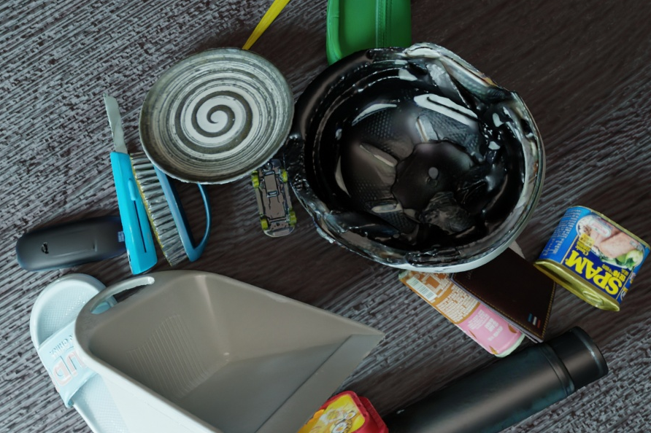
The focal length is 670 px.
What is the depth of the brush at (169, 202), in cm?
76.6
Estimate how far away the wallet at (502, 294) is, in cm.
75.2
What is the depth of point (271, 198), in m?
0.762
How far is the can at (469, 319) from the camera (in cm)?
76.5
